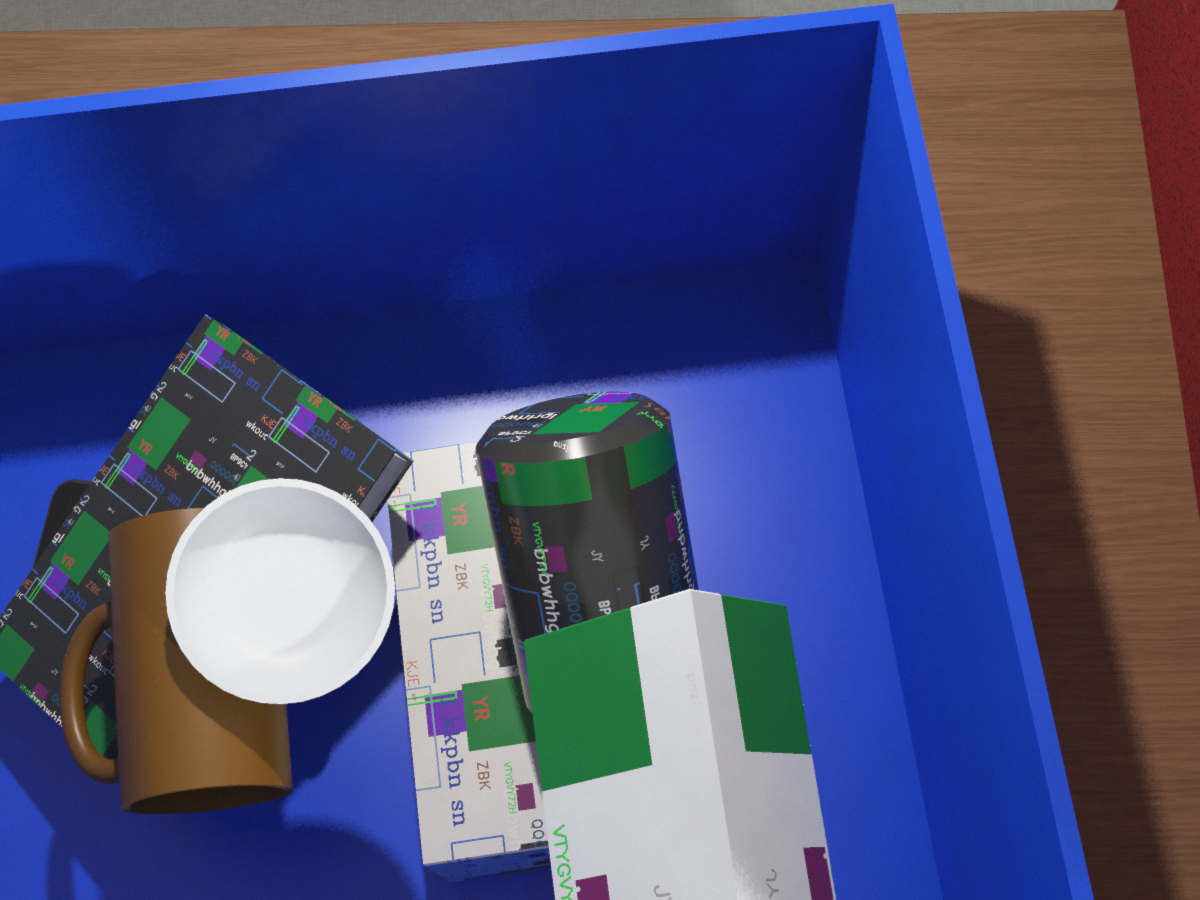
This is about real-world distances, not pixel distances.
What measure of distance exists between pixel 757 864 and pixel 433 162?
352 mm

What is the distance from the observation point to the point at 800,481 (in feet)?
2.926

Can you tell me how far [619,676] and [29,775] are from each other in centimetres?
35.6

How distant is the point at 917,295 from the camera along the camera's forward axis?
725mm

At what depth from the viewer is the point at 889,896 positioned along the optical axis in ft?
2.698

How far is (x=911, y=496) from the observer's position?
782mm

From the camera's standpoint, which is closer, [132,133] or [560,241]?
[132,133]

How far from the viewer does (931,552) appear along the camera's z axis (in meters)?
0.757

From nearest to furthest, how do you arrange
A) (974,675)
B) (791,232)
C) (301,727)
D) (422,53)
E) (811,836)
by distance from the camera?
(811,836) → (974,675) → (301,727) → (791,232) → (422,53)

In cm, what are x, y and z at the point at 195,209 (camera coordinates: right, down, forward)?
(-18.1, -10.8, 80.1)

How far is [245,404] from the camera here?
796 mm

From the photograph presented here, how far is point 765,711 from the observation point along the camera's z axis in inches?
24.67

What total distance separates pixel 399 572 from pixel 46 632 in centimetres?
16.0

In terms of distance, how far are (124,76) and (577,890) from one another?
560 mm

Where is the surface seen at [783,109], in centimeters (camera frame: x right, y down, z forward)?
(8.1, -15.0, 78.8)

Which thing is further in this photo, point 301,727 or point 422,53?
point 422,53

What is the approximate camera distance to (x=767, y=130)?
0.803 meters

